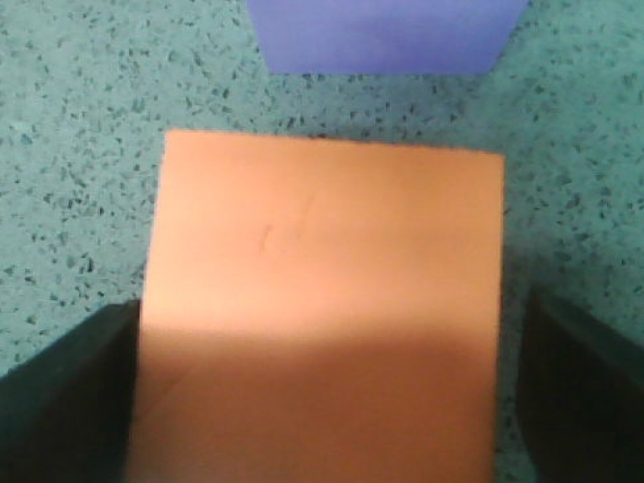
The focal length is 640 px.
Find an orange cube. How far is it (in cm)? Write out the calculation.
Location: (322, 341)
Endpoints: (140, 318), (496, 345)
Span in pixels = sqrt((496 - 140)^2 + (345 - 318)^2) = 357 px
Real span: about 5.9 cm
Distance from the camera = focal length * real span / span in pixels = 640 * 5.9 / 357 = 10.6 cm
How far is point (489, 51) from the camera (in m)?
0.16
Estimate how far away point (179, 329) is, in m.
0.11
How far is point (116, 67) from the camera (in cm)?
18.4
